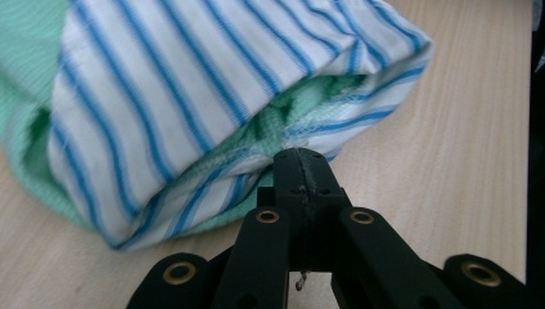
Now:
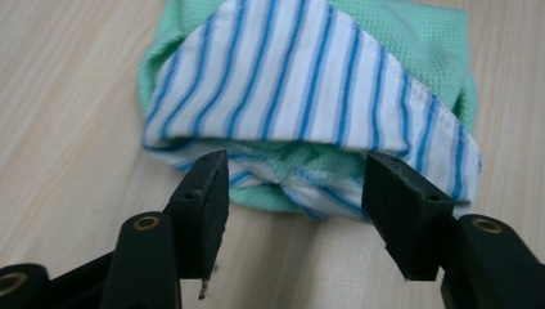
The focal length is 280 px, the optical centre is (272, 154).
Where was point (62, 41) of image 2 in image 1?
out of view
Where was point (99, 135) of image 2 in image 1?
out of view
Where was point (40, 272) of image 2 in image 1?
on the gripper
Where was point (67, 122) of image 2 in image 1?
out of view
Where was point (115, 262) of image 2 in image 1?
on the gripper
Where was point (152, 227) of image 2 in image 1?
on the gripper
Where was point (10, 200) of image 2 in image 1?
out of view
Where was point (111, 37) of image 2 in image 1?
out of view
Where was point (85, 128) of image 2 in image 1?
out of view
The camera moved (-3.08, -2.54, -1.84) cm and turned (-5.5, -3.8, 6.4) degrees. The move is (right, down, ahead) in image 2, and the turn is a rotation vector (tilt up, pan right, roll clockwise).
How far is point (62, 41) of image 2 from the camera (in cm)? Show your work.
Same point in image 1: out of view, so can't triangulate
Depth: about 15.5 cm
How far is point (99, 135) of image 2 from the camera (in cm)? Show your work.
Same point in image 1: out of view, so can't triangulate
Depth: about 14.2 cm
